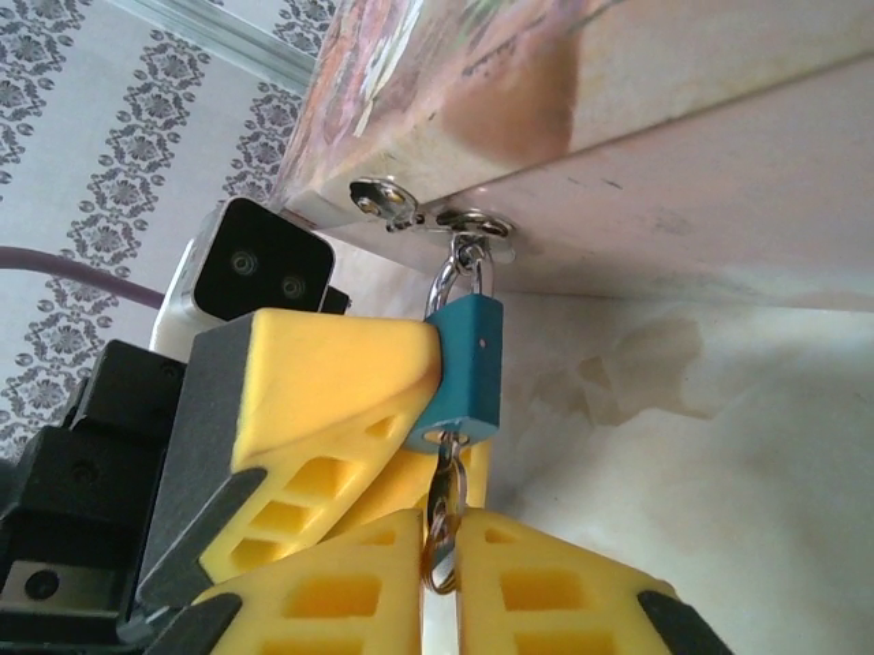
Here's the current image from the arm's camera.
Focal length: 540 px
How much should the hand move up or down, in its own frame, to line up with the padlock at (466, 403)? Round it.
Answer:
The gripper's vertical error to the padlock at (466, 403), expressed in its own frame, is 2 cm up.
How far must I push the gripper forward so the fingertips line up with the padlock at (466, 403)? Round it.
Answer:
In the gripper's forward direction, the gap from the tips to the padlock at (466, 403) measures 1 cm.
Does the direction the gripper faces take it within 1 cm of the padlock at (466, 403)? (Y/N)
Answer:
N
